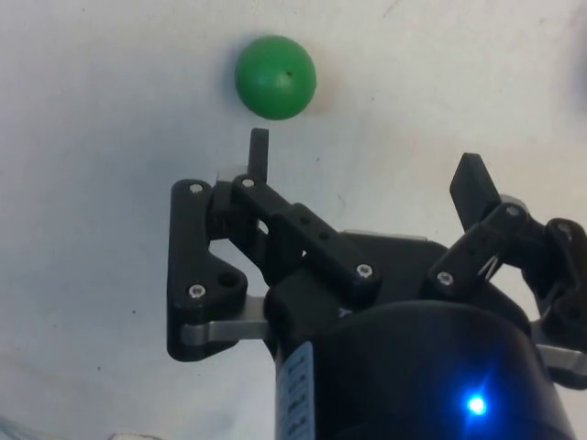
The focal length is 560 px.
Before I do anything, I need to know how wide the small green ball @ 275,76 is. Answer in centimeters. Close to 4 centimeters.
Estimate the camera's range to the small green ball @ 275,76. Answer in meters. Roughly 0.28 meters from the viewpoint.
